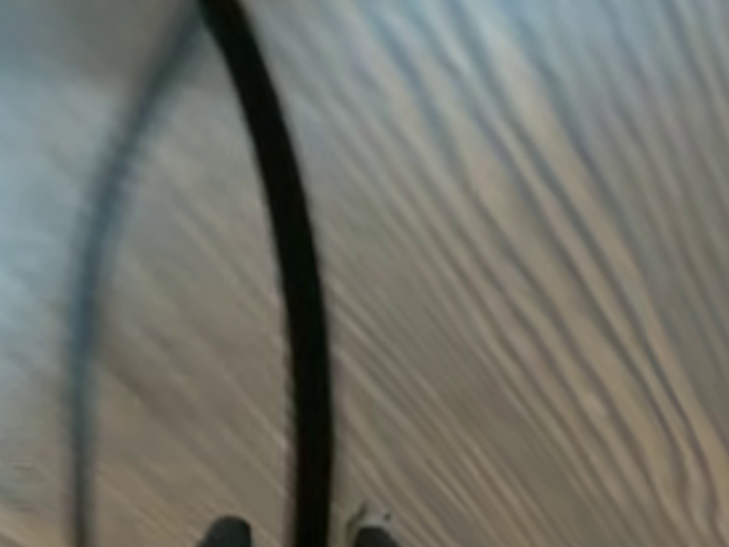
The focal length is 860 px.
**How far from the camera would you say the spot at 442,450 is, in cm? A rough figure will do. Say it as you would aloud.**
Twenty-three centimetres.

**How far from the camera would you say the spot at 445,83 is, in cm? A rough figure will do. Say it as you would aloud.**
Sixteen centimetres.

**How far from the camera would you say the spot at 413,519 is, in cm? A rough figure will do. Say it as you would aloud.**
Twenty-four centimetres.

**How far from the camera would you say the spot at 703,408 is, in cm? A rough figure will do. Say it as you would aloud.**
Twenty-three centimetres.

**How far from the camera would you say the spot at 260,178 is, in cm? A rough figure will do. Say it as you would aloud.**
Seventeen centimetres.

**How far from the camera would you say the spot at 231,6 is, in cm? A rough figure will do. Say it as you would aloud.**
Fifteen centimetres.

